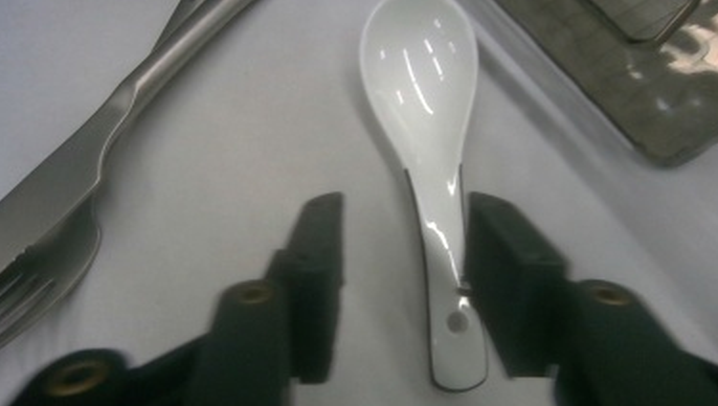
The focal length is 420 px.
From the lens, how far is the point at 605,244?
139mm

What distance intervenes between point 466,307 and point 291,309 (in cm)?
7.8

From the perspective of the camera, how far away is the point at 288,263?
0.244 feet

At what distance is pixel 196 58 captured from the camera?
0.169 metres

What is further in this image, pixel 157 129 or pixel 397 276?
pixel 157 129

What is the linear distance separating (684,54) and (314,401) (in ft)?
0.481

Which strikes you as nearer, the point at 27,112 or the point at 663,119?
the point at 663,119

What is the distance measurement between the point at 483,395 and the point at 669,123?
0.342ft

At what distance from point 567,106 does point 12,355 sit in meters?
0.209

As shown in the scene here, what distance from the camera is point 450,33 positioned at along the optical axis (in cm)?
15.3

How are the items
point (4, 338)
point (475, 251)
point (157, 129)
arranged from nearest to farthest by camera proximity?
1. point (475, 251)
2. point (4, 338)
3. point (157, 129)

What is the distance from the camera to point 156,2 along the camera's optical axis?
17.9 cm

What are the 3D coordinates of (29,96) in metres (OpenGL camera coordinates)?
(-0.130, 0.042, -0.166)

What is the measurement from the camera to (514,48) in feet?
0.543

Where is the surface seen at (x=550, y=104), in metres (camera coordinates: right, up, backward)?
(0.073, 0.038, -0.157)

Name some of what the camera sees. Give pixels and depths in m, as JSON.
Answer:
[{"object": "white spoon", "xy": [420, 83], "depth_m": 0.153}]

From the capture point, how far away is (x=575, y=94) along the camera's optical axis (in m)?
0.157

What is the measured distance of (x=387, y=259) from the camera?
0.140 metres
